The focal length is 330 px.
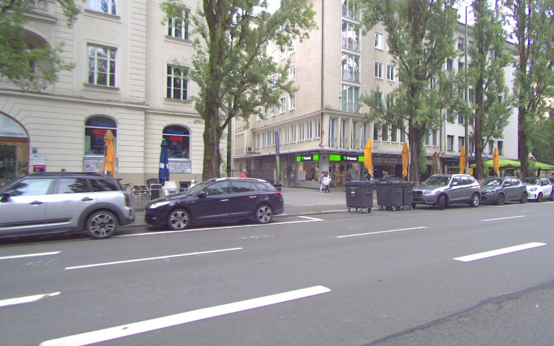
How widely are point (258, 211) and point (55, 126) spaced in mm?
13886

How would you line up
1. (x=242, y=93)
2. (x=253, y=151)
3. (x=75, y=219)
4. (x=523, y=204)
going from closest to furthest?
(x=75, y=219) → (x=242, y=93) → (x=523, y=204) → (x=253, y=151)

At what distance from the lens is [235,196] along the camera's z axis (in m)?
10.3

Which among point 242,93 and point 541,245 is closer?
point 541,245

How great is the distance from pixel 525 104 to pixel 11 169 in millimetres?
39394

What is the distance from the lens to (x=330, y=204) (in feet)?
51.1

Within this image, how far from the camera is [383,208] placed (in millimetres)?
14595

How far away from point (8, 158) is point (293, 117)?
21774 millimetres

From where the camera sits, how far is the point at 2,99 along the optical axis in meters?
16.9

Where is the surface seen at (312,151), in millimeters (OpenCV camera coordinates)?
(3211, -1867, 29056)

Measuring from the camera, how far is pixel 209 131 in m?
15.5

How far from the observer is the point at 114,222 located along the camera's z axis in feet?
27.7

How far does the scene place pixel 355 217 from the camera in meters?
11.4

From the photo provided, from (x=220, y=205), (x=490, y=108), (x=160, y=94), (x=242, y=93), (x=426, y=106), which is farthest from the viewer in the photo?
(x=490, y=108)

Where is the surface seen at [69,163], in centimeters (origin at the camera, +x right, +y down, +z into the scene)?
(-1133, -53, 1829)

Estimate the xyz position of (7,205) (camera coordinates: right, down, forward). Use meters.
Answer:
(-5.91, 0.68, 7.44)

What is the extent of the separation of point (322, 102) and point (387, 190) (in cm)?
1459

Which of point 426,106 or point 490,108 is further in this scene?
point 490,108

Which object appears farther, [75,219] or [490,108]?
[490,108]

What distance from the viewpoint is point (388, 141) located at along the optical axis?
31.8 metres

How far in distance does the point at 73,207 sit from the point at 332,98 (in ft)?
77.0

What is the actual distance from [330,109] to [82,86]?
59.2 ft

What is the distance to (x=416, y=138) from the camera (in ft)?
73.3
